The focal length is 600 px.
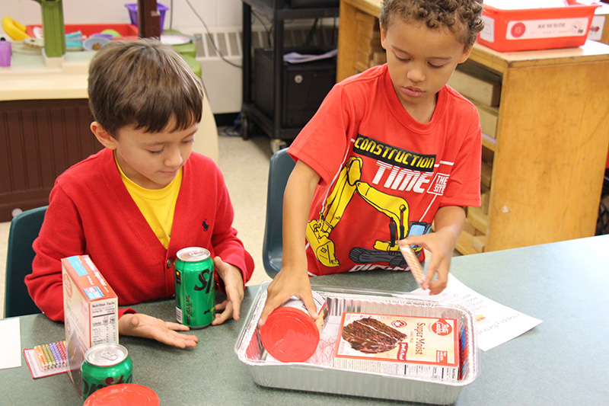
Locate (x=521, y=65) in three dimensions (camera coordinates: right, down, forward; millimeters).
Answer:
(708, -450, 1966)

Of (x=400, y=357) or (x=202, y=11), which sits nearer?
(x=400, y=357)

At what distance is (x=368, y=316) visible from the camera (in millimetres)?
948

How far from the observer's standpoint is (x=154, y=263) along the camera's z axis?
110cm

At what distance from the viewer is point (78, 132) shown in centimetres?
248

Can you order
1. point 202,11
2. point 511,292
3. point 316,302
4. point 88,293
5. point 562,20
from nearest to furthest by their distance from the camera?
point 88,293 → point 316,302 → point 511,292 → point 562,20 → point 202,11

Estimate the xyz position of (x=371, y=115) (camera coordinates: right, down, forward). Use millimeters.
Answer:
(128, -168, 1152)

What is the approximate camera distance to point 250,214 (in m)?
2.79

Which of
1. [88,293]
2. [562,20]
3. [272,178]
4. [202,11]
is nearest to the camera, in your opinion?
[88,293]

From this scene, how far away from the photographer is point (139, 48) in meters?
0.99

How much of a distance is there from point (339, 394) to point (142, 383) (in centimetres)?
29

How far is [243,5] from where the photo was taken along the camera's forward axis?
11.3ft

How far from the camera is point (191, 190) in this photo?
3.63ft

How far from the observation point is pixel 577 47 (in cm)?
210

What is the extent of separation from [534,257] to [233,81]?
2718 mm

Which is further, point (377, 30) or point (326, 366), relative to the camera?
point (377, 30)

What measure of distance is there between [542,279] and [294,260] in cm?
55

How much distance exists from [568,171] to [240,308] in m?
1.57

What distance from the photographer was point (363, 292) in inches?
41.7

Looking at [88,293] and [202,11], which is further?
[202,11]

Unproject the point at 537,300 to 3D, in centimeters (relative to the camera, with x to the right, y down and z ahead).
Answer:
(44, 19, 114)

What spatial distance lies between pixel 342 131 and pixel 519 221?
132 cm

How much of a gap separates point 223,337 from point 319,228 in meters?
0.38
